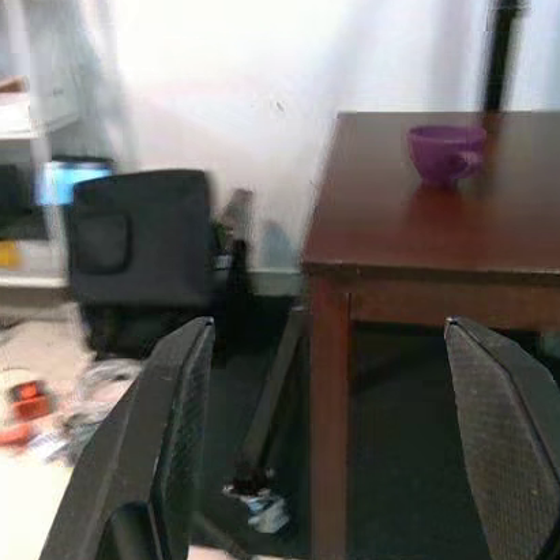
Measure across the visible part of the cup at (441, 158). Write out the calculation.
Physical size ≈ 7.9 cm
Edges: (410, 158), (483, 158)
Size in pixels = 483 - 410 = 73 px
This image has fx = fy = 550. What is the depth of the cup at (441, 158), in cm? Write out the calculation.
Depth = focal length * physical size / size in pixels = 550 * 7.9 / 73 = 59.5 cm
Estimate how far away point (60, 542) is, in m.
0.07
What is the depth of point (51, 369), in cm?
136.4
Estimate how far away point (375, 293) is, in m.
0.50
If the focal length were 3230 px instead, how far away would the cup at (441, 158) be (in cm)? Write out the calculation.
Depth = focal length * physical size / size in pixels = 3230 * 7.9 / 73 = 349.5 cm
